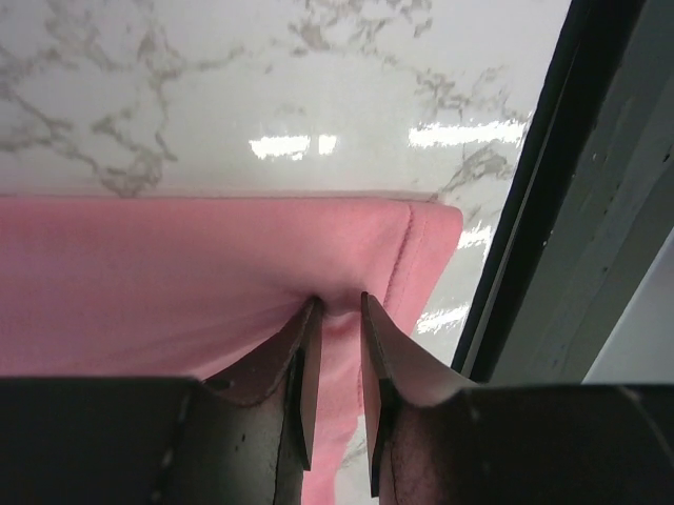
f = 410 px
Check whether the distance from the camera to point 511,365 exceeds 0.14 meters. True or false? true
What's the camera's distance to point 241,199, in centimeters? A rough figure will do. 12 centimeters
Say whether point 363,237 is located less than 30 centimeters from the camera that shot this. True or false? true
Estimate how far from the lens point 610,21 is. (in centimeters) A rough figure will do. 15 centimeters
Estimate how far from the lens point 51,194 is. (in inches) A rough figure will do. 4 inches
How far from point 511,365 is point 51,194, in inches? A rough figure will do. 10 inches
